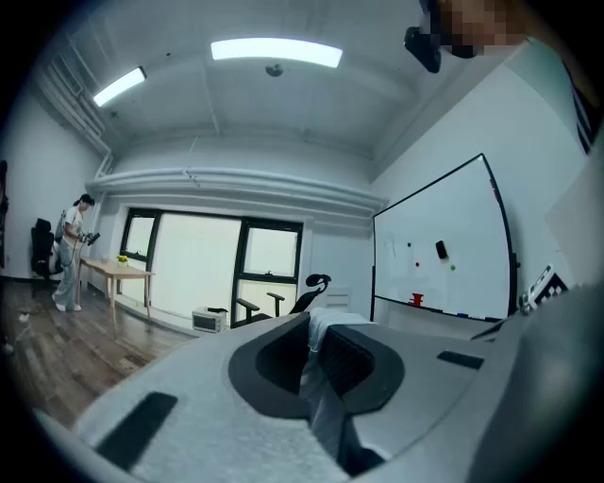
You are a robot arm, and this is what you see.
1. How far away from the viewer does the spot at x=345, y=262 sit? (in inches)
about 77.6 in
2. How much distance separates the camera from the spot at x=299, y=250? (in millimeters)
about 2120 mm
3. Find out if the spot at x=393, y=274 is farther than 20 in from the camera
yes
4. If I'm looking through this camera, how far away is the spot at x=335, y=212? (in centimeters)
about 209.7 cm
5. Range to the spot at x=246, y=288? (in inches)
about 76.8 in
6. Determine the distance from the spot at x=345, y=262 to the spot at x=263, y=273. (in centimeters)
about 120.3 cm
